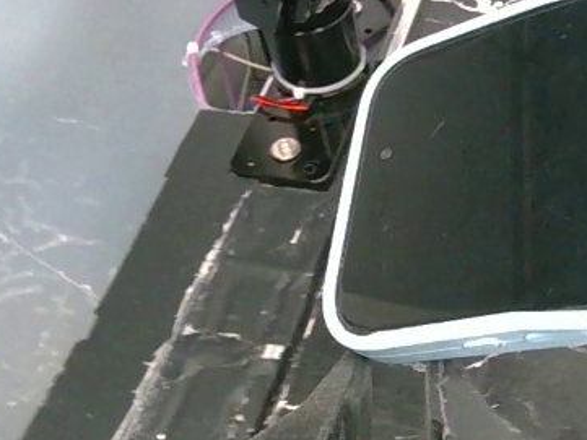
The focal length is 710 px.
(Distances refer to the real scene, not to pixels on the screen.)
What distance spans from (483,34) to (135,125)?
41.6 cm

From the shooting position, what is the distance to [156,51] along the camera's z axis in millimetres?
585

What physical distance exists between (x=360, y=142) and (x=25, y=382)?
1.063 feet

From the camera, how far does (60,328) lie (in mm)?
435

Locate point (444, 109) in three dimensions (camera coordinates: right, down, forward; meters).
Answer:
(0.031, -0.023, 0.143)

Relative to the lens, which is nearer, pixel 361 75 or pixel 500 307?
pixel 500 307

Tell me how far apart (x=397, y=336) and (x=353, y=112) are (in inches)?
14.84

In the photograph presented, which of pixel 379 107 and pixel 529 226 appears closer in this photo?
pixel 529 226

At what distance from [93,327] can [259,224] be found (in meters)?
0.112

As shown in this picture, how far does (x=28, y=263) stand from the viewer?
473 millimetres

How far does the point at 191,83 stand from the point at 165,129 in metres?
0.048

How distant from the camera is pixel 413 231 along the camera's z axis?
132 mm

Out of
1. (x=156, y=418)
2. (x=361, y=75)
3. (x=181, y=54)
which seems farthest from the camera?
(x=181, y=54)

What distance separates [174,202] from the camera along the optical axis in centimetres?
47.8

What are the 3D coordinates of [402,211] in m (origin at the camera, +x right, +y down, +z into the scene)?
(0.021, -0.002, 0.137)

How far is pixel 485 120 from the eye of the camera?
0.133 meters

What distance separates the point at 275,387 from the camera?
380mm

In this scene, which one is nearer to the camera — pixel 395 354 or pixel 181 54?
pixel 395 354

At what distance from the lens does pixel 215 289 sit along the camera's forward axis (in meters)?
0.429

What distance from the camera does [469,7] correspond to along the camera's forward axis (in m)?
0.542

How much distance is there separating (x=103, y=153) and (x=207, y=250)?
0.415 feet

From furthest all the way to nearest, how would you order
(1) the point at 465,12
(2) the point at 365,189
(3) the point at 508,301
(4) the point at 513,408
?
(1) the point at 465,12 > (4) the point at 513,408 > (2) the point at 365,189 > (3) the point at 508,301

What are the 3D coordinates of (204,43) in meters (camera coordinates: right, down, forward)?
(-0.065, -0.134, 0.575)
